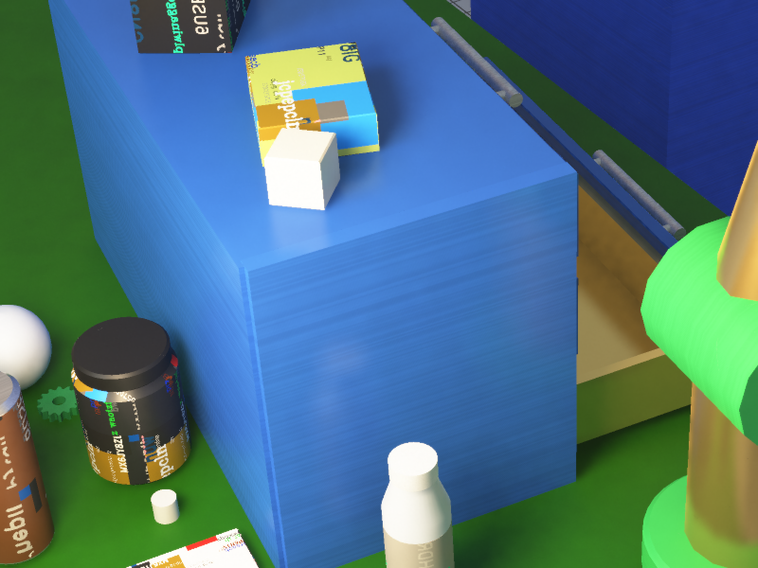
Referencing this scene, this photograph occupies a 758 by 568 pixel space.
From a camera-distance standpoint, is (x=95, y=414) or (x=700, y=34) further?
(x=700, y=34)

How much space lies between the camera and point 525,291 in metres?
1.10

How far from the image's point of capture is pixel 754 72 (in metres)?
2.49

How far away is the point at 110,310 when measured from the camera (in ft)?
4.65

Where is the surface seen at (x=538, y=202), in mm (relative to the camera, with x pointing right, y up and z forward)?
(97, 50, 1070)

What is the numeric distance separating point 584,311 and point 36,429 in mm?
422

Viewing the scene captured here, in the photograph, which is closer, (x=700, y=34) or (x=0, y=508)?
(x=0, y=508)

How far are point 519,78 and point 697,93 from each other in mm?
848

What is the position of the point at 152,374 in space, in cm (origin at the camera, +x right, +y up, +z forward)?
(-15.4, -6.1, 119.6)

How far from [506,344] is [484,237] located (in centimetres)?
8.9

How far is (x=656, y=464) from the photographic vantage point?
1.23 metres

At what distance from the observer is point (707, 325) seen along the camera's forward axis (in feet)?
3.28

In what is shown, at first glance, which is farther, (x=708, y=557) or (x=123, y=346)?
(x=123, y=346)

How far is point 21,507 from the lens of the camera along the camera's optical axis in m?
1.16

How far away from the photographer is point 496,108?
1.14 meters

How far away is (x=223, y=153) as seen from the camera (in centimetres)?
111.3

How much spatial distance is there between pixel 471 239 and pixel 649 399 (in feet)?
0.81
